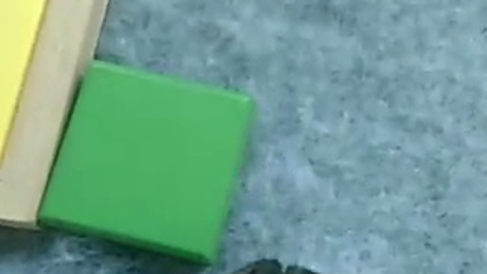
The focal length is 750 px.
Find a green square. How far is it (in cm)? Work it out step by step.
Pixel: (149, 158)
Opposite edges: (61, 139), (237, 182)
Size in the image = √((237 - 61)² + (182 - 139)²) = 181 px
Real size ≈ 3.7 cm
Distance = focal length · real size / size in the image = 750 · 3.7 / 181 = 15.3 cm
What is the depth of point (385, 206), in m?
0.16
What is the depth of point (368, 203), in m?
0.16
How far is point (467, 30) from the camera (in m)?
0.17
